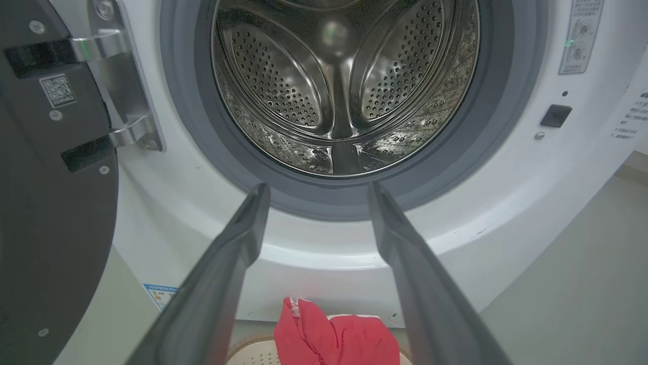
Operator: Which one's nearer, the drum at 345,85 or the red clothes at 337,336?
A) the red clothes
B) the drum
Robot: A
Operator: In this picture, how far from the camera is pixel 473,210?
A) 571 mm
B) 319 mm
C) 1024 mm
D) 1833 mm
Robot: B
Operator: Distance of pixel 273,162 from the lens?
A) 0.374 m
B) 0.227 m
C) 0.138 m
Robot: A
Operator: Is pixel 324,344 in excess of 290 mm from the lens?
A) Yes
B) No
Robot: A
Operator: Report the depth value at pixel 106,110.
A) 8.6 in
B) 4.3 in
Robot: A
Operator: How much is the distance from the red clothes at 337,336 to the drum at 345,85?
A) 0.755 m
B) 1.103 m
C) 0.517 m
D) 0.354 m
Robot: C
